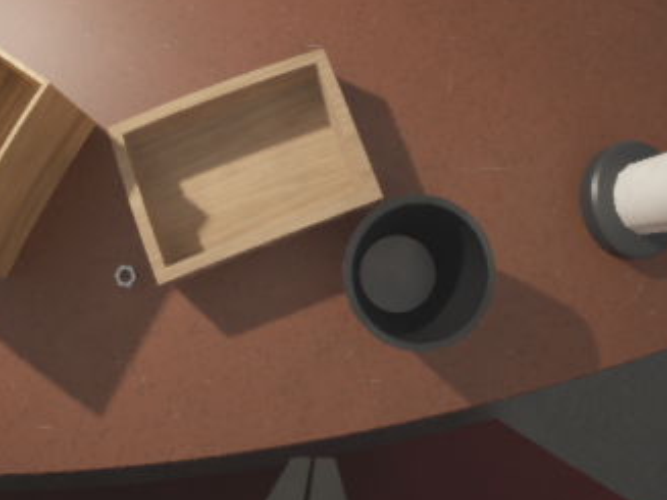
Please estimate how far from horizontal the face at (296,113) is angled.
roughly 0°
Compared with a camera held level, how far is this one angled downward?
roughly 84°
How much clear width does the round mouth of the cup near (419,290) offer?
roughly 3 inches
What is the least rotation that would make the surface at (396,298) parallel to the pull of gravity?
roughly 89°
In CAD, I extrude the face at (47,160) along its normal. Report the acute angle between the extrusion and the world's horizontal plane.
roughly 0°
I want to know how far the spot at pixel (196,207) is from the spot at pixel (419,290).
roughly 6 inches
